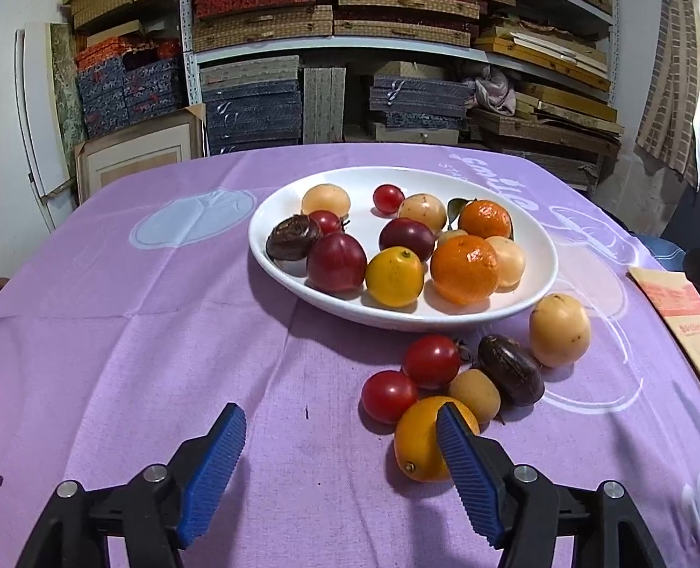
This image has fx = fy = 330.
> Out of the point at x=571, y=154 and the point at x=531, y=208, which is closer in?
It's the point at x=531, y=208.
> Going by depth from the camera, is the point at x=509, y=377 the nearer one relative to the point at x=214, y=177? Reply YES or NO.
YES.
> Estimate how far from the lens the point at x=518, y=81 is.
About 1203 mm.
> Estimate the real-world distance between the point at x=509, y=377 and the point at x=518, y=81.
1633 mm or so.
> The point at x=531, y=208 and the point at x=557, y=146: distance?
approx 1170 mm
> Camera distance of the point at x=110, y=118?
Maybe 1076 mm.
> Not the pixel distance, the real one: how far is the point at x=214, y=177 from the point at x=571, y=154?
About 1519 mm.
